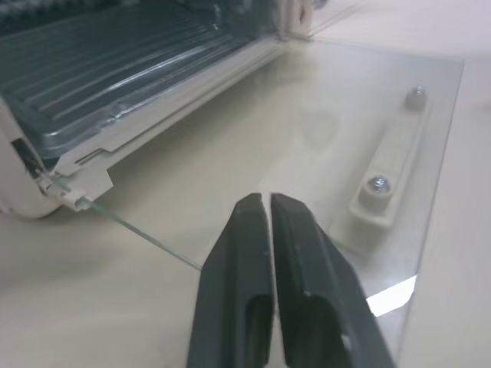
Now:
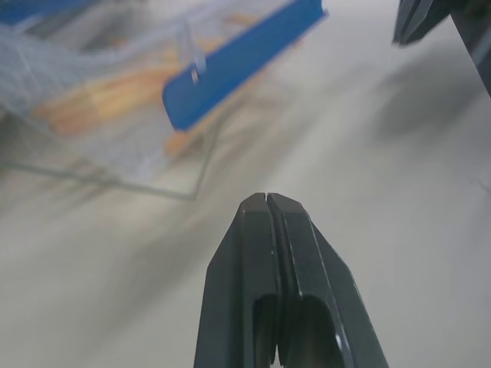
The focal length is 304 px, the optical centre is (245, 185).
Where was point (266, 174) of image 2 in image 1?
[449, 280]
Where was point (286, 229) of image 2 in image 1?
on the gripper
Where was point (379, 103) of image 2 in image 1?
out of view
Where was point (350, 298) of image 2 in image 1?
on the gripper
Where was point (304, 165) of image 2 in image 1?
out of view
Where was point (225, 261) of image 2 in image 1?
on the gripper
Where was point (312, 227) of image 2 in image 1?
on the gripper
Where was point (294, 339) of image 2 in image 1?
on the gripper
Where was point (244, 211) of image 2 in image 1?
on the gripper
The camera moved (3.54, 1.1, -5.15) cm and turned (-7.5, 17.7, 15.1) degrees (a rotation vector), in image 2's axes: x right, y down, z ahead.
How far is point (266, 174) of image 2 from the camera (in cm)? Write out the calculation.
Same point in image 1: (449, 280)
Lens distortion: small
Corrected for the turn = (449, 280) rotated by (7.5, -17.7, -15.1) degrees = (341, 192)
Disparity in x = 341 - 266 = 75 px
Pixels from centre = 341 - 245 = 96 px
Depth = (focal length * move right - pixels from centre * move ahead) / disparity = (304 * 3.54 - 96 * (-5.15)) / 75 = (1076.16 - (-494.4)) / 75 = 1570.56 / 75 = 20.9 cm
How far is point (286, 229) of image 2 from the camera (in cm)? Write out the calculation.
Same point in image 1: it moves with the camera, so can't triangulate
Depth by eye ~ 7.0 cm
